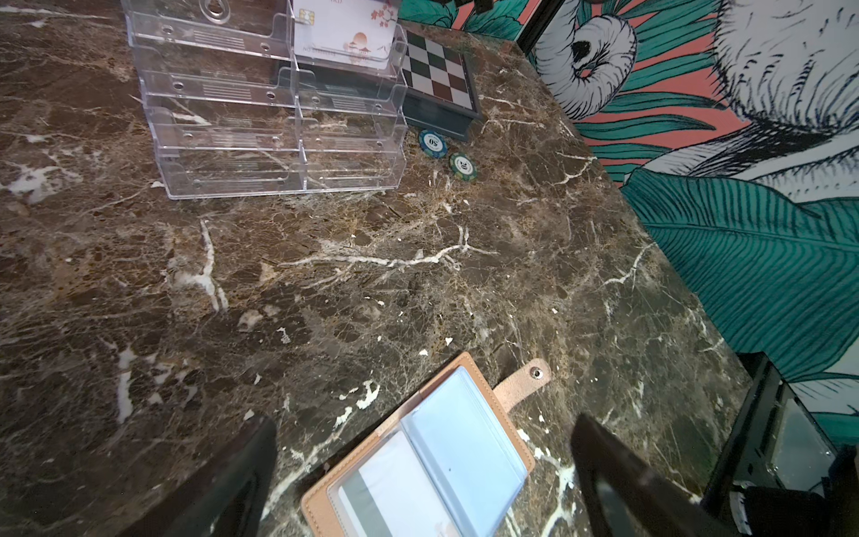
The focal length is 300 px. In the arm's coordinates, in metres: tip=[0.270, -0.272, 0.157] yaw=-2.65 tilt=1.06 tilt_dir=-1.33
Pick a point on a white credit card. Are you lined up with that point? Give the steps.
White credit card: at (344, 30)
Going straight down, the gripper lands at: (333, 445)
Error right in the picture ~ -0.047 m, ignoring height (the point only appears right of the landing spot because of the viewpoint)
Error up in the picture ~ 0.286 m
Picture right, in the arm's axes = (cos(yaw), sin(yaw)) = (cos(-2.65), sin(-2.65)) = (-0.882, -0.472)
Picture up, in the arm's axes = (-sin(yaw), cos(yaw)) = (0.472, -0.882)
Move = error right * picture right + error up * picture up = -0.047 * (-0.882, -0.472) + 0.286 * (0.472, -0.882) = (0.176, -0.230) m
Goal = tip + move = (0.270, -0.272) + (0.176, -0.230) = (0.446, -0.502) m
Distance to move = sqrt(0.176**2 + (-0.230)**2) = 0.290 m
Lined up (within 0.02 m)? 0.290 >= 0.02, so no
